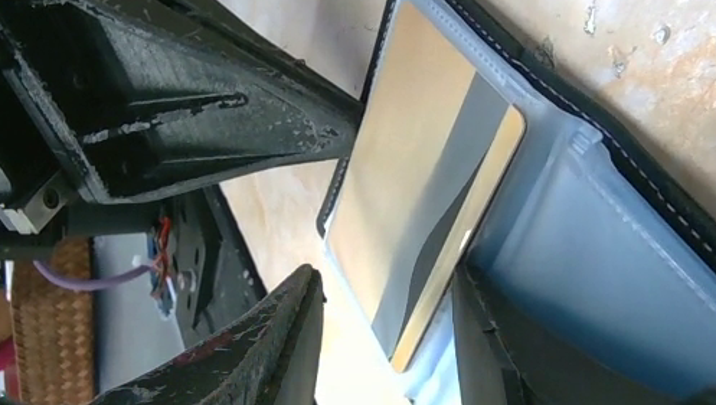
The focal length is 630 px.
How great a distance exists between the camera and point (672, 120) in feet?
0.339

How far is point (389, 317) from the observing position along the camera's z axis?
0.174 metres

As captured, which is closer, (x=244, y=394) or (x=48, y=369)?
(x=244, y=394)

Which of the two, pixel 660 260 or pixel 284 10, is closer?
pixel 660 260

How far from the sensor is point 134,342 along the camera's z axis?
567 mm

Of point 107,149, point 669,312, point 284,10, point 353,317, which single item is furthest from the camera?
point 284,10

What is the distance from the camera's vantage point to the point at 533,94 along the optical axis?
0.123 m

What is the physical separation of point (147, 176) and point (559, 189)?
13.2 cm

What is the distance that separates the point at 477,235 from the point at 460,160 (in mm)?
17

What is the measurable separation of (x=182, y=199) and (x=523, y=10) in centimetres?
27.6

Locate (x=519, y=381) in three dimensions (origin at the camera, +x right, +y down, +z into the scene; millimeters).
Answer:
(21, 23, 79)

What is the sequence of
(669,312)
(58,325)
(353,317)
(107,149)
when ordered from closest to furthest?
1. (669,312)
2. (107,149)
3. (353,317)
4. (58,325)

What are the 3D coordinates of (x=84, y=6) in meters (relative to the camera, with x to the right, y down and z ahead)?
(-0.067, -0.048, 0.158)

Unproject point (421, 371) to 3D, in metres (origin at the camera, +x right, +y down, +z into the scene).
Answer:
(0.017, 0.045, 0.168)

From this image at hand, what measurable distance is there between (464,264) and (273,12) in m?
0.164

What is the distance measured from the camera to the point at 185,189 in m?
0.196

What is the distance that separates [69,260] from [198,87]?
63.7cm

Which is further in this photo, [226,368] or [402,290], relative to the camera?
[402,290]

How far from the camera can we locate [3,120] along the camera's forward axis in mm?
180

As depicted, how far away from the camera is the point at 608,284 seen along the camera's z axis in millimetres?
110

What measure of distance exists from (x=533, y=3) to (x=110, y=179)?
0.432 feet

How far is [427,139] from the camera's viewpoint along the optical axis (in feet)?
0.500

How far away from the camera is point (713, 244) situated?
94mm
